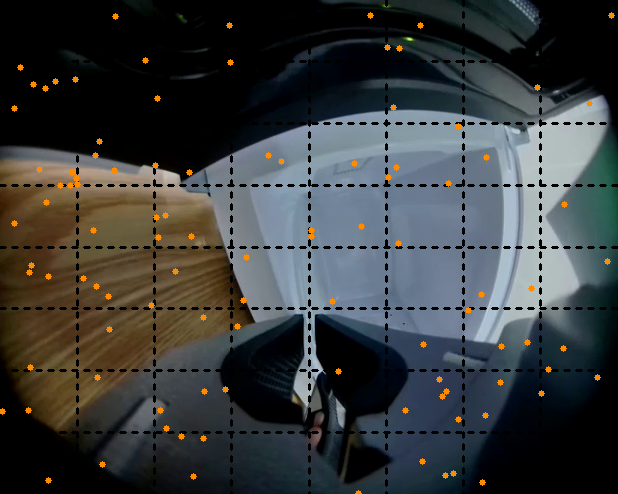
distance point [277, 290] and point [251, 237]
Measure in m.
0.036
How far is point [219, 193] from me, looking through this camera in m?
0.073
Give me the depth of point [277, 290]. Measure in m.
0.087
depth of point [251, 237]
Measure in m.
0.080
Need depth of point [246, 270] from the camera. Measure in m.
0.085
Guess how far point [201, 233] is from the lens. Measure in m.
0.083
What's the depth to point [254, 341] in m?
0.064
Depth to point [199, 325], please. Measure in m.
0.066
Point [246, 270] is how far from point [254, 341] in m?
0.041
